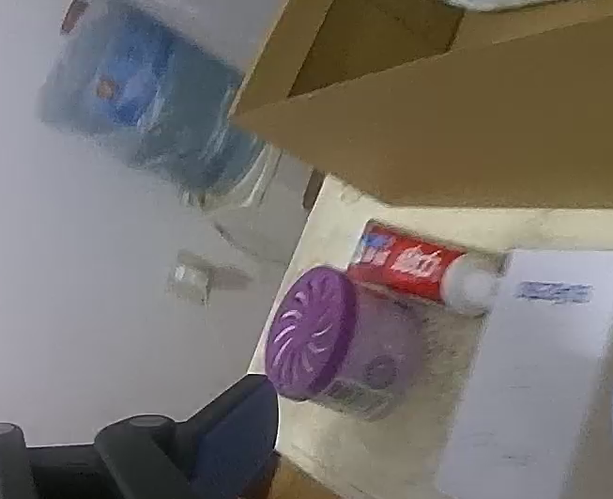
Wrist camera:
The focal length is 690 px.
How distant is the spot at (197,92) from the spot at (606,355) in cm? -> 100.6 cm
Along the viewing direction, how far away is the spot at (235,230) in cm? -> 133.3 cm
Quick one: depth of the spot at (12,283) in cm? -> 115.7 cm
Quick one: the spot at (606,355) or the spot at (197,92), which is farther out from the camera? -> the spot at (197,92)
